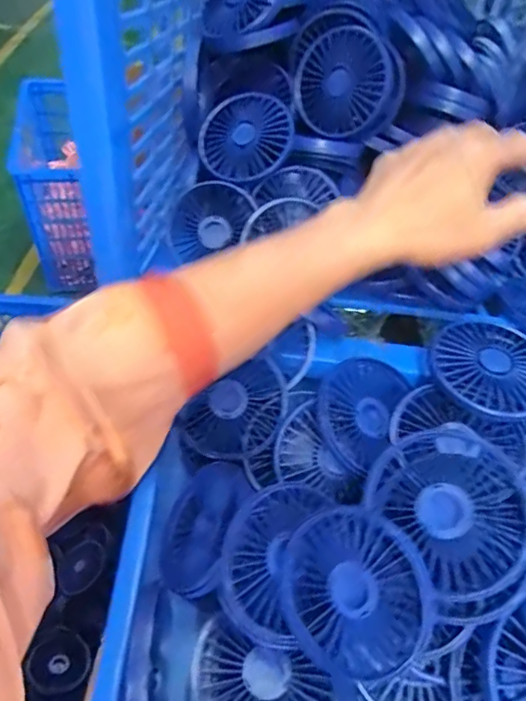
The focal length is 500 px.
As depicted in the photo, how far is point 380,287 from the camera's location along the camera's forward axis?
1.480ft

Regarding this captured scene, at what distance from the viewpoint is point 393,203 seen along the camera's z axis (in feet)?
1.005

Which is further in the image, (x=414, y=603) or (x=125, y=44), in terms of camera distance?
(x=125, y=44)

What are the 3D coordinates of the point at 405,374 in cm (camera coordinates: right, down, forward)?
(11.2, 1.8, 39.0)

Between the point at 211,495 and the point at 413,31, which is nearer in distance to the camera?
the point at 211,495

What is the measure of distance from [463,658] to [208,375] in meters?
0.211

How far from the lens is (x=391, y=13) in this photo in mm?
461

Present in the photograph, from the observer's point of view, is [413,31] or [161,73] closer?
[161,73]

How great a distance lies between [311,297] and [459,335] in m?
0.139

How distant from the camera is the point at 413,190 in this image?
31.1 cm

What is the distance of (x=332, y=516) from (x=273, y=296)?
0.441 ft

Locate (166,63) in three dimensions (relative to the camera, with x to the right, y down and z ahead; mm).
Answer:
(-75, -225, 391)

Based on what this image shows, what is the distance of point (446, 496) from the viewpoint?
11.05 inches

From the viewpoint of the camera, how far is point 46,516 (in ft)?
0.693

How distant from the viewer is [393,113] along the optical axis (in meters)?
0.455

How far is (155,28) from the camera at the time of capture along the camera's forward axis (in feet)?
1.174

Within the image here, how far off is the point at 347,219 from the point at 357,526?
0.180 m

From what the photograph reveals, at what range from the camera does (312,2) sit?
0.465 metres

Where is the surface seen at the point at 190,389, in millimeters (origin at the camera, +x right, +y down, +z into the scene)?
(-42, 23, 290)

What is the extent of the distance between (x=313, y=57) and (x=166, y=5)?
14.2cm

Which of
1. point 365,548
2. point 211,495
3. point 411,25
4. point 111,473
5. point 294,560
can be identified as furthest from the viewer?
point 411,25

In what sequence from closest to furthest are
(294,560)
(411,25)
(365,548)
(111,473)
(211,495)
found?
1. (111,473)
2. (365,548)
3. (294,560)
4. (211,495)
5. (411,25)

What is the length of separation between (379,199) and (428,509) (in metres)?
0.187
